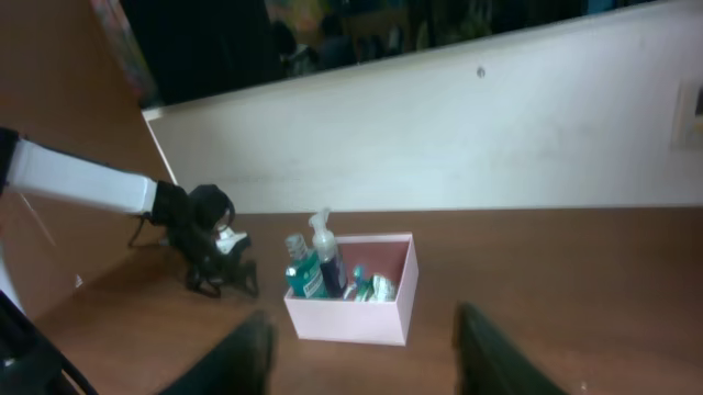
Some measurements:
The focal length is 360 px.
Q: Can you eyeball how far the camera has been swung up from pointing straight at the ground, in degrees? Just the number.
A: 66
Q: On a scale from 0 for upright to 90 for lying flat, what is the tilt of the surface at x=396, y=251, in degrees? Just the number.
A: 0
